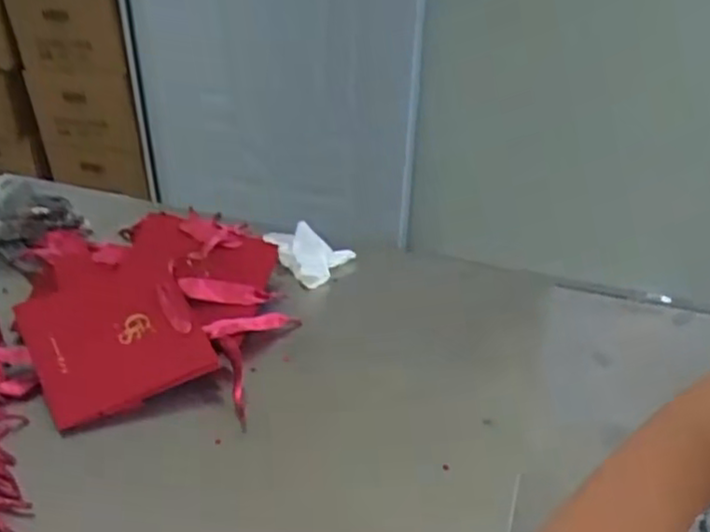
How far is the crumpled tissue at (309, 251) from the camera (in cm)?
76.9
